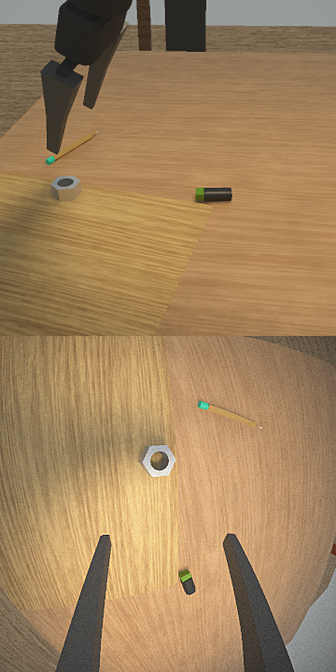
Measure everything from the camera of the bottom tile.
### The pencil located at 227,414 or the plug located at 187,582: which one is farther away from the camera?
The plug.

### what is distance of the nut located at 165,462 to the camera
Roughly 210 millimeters from the viewpoint.

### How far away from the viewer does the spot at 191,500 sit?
The camera is 248 millimeters from the spot at 191,500.

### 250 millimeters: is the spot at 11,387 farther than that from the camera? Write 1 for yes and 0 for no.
0

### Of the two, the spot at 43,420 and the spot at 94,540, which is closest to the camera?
That's the spot at 43,420.

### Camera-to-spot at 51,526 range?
Estimated at 189 millimeters.

